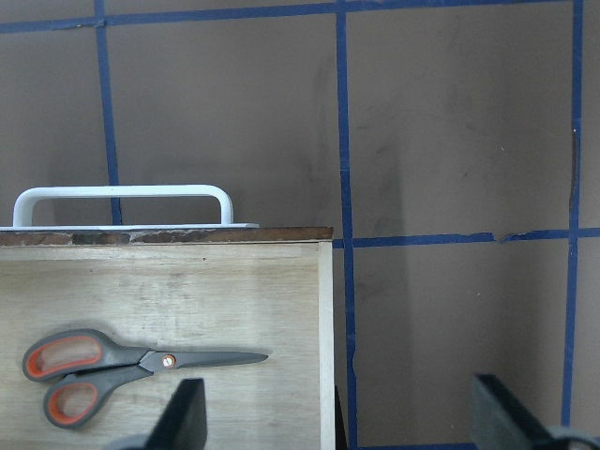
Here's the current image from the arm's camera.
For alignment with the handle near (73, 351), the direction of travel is left.
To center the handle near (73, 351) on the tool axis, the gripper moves 20.2 cm left and 6.4 cm down.
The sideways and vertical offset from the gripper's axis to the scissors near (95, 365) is 18.2 cm left and 7.4 cm down.
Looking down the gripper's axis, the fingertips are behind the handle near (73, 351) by 19.4 cm.
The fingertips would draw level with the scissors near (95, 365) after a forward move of 19.0 cm.
